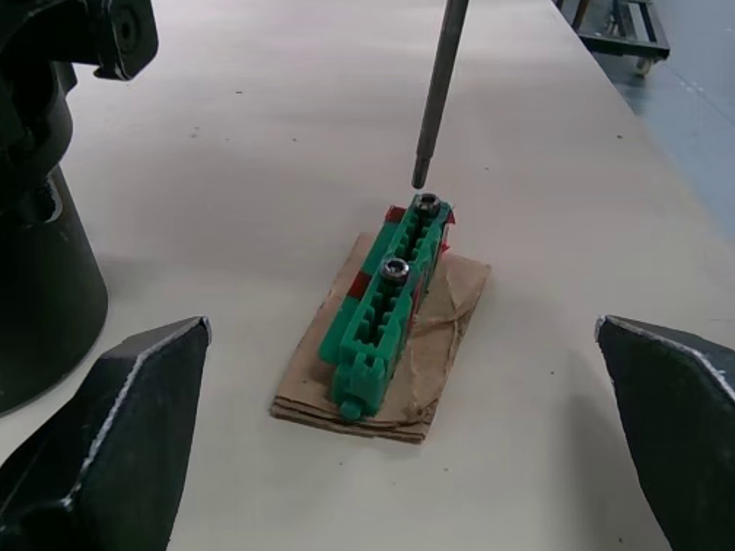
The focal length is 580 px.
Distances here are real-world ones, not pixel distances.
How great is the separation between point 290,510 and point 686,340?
0.06 m

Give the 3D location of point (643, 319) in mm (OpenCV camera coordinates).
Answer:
(59, 10, 124)

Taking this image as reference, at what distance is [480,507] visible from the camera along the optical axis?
0.09m

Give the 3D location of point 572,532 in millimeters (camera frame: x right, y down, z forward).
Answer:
(32, 40, 89)

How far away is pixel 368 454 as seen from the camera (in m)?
0.10

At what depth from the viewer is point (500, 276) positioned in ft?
0.43

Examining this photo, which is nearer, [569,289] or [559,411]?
[559,411]

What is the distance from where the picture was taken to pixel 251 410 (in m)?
0.10

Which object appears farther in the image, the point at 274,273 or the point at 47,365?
the point at 274,273

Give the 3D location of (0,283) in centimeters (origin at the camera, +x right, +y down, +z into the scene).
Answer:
(-5.5, 0.1, 8.6)

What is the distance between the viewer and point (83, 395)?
67 mm

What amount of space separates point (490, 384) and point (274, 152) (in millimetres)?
92

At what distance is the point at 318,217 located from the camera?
0.470 ft

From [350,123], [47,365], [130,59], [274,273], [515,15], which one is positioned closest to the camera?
[130,59]

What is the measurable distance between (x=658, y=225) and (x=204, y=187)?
0.12 metres

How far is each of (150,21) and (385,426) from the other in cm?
7.3

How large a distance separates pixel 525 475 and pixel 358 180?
0.293 ft

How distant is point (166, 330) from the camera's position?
0.295 ft

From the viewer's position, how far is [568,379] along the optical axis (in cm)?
11.1

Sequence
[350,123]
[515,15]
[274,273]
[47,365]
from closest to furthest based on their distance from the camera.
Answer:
[47,365]
[274,273]
[350,123]
[515,15]

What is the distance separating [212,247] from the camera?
0.435ft
